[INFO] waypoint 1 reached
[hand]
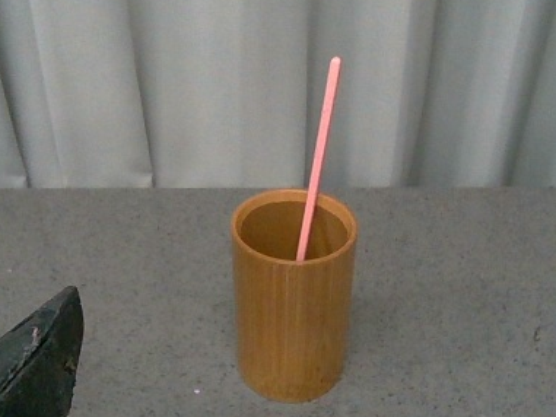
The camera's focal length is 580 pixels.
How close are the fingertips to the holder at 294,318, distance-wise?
About 276 mm
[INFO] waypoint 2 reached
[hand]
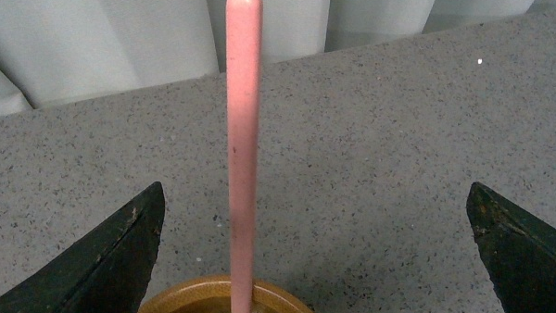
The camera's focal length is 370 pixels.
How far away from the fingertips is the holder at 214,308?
About 60 mm
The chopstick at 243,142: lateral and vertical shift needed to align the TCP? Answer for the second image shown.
16 mm left; 17 mm up
